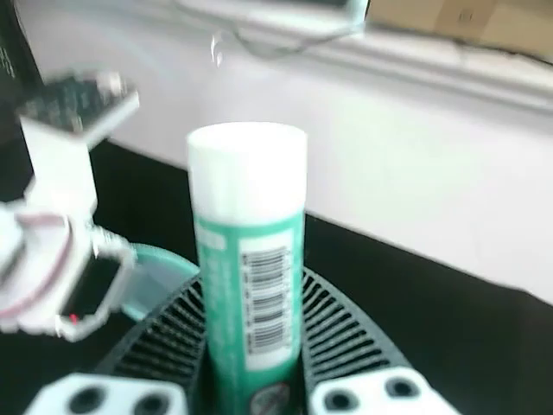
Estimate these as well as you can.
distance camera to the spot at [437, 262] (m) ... 0.53
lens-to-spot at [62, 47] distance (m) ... 0.62
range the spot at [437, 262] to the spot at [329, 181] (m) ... 0.18
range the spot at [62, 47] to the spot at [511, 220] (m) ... 0.68
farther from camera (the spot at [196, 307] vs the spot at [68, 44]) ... spot at [68, 44]
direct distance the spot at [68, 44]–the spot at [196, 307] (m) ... 0.65
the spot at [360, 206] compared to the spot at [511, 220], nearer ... spot at [511, 220]
